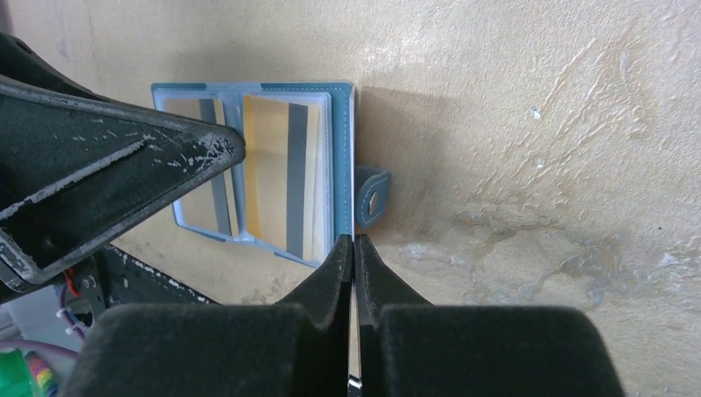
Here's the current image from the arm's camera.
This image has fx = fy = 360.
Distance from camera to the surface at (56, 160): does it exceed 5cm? yes
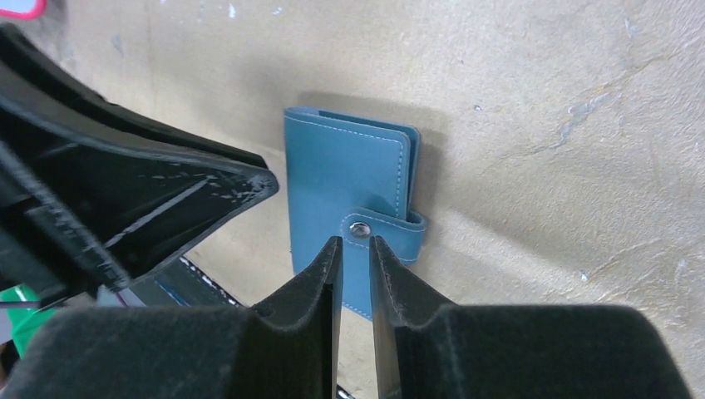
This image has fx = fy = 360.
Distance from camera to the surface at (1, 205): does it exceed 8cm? yes
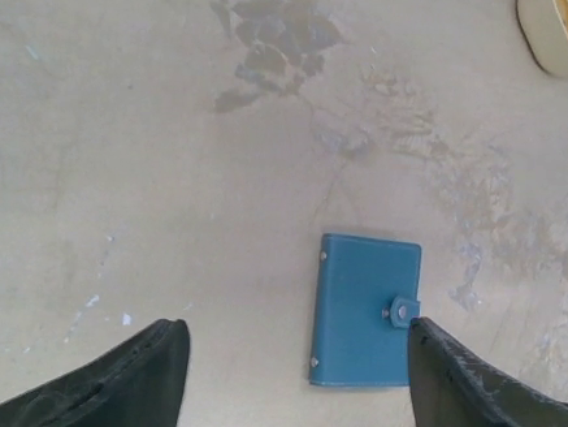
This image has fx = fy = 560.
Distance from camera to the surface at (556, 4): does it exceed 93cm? no
